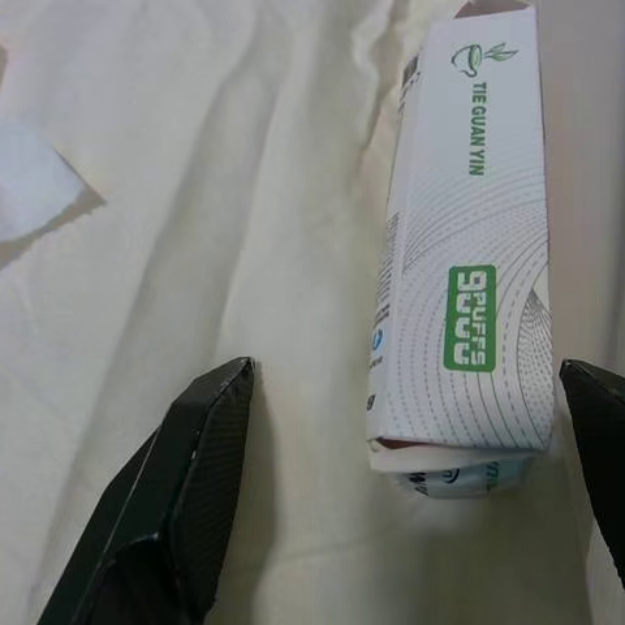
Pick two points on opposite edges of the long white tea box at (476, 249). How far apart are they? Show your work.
Actual size ≈ 3.3 cm
Endpoints: (386, 249), (548, 249)
Size in the image = 548 − 386 = 162 px
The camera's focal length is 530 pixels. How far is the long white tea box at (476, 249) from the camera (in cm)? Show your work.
Distance = focal length × actual size ÷ size in the image = 530 × 3.3 ÷ 162 = 10.8 cm
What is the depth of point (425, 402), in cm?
9.2
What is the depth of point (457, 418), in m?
0.090
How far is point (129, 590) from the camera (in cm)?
6.5
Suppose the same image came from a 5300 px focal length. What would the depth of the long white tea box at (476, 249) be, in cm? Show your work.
Distance = focal length × actual size ÷ size in the image = 5300 × 3.3 ÷ 162 = 108.0 cm
